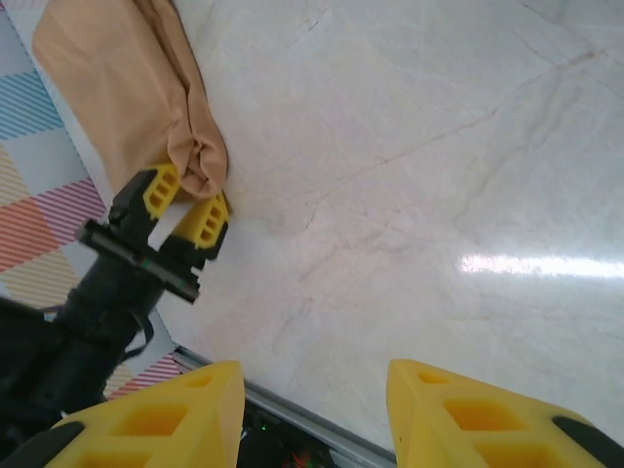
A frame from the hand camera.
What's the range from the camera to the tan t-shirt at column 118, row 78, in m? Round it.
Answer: 0.31 metres
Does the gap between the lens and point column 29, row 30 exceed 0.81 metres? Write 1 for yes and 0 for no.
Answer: 0
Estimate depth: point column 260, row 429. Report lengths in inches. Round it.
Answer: 19 inches
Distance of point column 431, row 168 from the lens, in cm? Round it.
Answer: 19 centimetres
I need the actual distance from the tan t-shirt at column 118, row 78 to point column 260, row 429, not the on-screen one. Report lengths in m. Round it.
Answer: 0.42 metres
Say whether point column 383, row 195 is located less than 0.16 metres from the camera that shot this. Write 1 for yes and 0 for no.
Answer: 0
